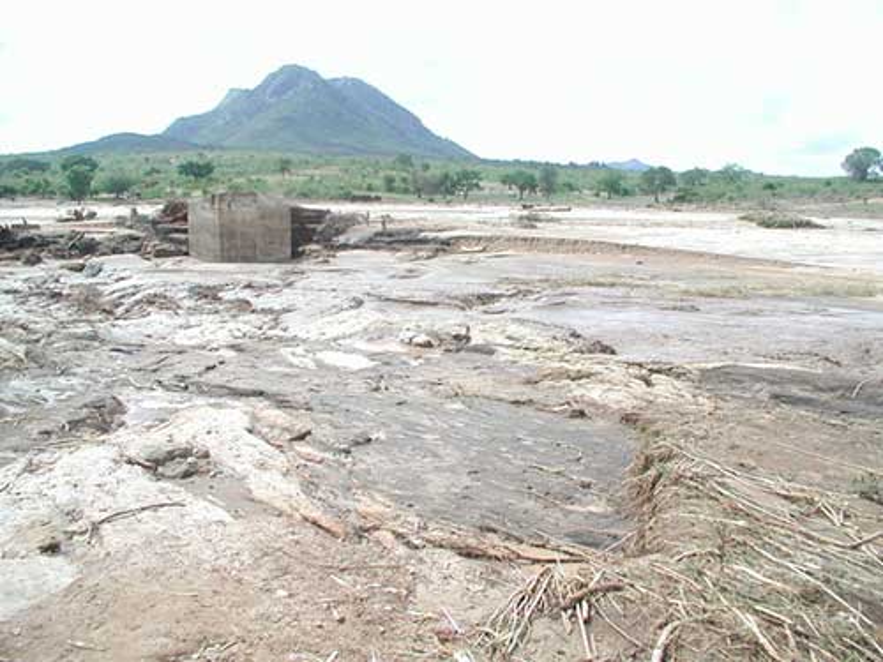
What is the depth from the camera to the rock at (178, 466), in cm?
495.7
